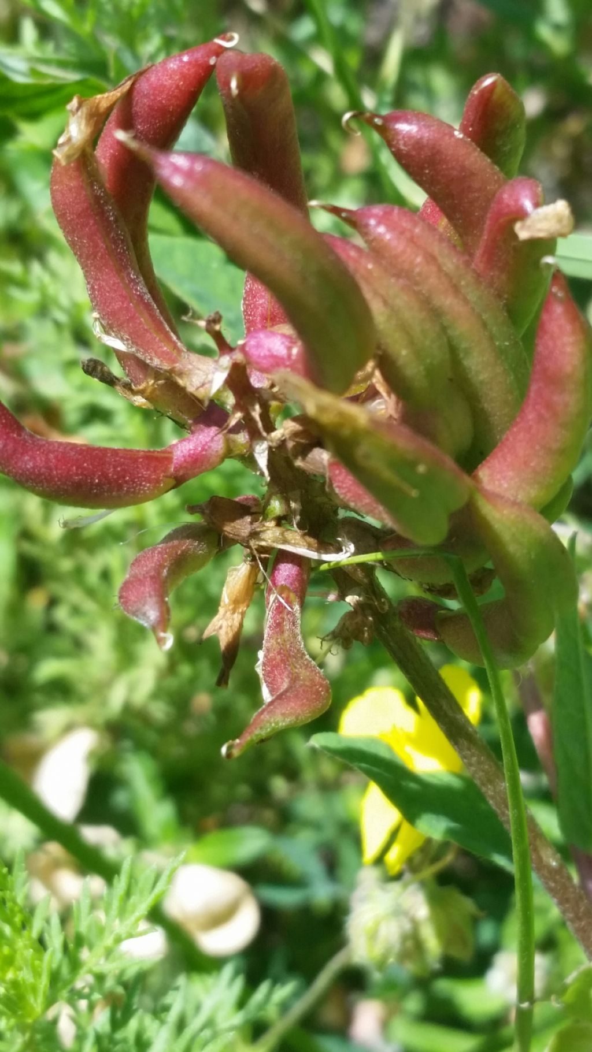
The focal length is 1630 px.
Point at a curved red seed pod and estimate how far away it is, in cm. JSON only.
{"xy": [262, 151], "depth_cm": 15.2}
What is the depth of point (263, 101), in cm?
14.9
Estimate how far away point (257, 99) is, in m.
0.15
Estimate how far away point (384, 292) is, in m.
0.14
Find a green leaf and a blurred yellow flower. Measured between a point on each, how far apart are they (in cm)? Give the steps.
Green leaf: pixel (426, 796), depth ≈ 18.3 cm
Blurred yellow flower: pixel (409, 749), depth ≈ 20.4 cm
Difference across the image ≈ 0.3 cm
Depth difference = 20.4 − 18.3 = 2.1 cm
Straight-line distance = √(difference across the image² + depth difference²) = √(0.3² + 2.1²) = 2.1 cm
